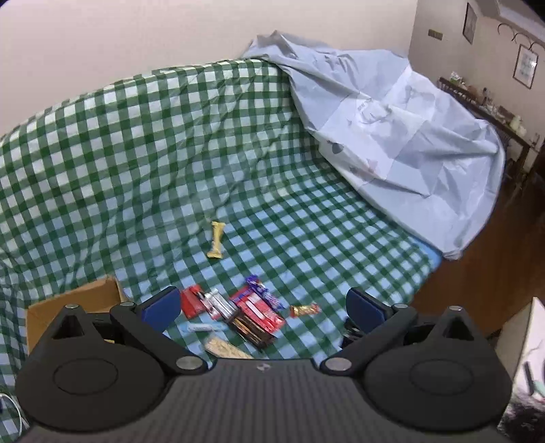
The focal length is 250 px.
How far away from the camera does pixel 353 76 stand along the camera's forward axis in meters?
0.896

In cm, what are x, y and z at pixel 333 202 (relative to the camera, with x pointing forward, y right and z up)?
(87.3, 24.2, 8.9)

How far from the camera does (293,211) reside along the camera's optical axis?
2.738ft

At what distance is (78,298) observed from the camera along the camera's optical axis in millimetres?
457

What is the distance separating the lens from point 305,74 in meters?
0.758

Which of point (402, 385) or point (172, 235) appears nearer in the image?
point (402, 385)

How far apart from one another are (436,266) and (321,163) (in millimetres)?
597

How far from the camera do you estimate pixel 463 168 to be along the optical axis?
0.770 meters

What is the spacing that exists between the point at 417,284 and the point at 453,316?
71.9cm

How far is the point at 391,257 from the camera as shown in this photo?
722 millimetres

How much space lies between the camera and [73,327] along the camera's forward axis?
0.233 ft

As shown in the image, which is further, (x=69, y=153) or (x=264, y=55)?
(x=264, y=55)

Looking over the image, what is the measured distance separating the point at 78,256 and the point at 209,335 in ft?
1.426

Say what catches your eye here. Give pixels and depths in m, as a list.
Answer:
- purple bar [263, 292]: 0.624 m
- red-and-white pack [261, 308]: 0.592 m
- tan cracker packet [227, 348]: 0.504 m
- red packet [191, 302]: 0.588 m
- pale blue wrapper [206, 328]: 0.552 m
- green-and-white checked cloth [136, 153]: 0.605 m

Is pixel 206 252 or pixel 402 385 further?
pixel 206 252

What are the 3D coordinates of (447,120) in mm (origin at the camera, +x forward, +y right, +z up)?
(803, 777, 457)

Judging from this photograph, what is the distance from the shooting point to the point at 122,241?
23.78 inches

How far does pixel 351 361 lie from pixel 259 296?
1.884ft
